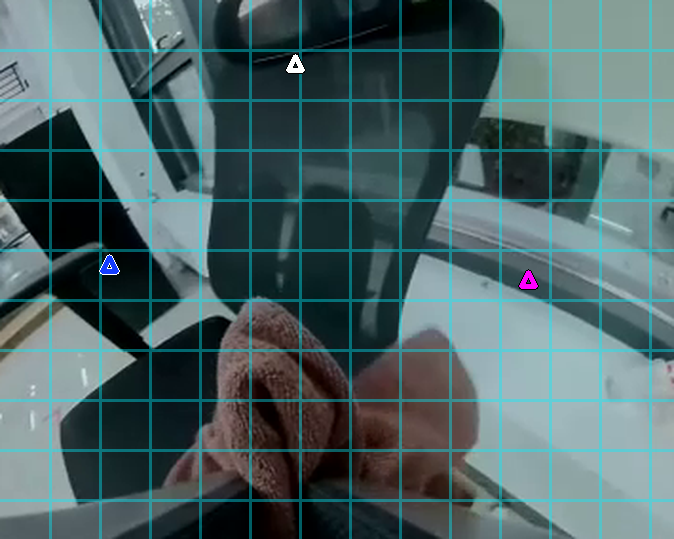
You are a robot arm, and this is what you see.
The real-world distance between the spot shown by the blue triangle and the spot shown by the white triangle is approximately 119.0 cm.
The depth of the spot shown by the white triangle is 43.0 cm.
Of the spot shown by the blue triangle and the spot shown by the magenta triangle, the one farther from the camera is the spot shown by the blue triangle.
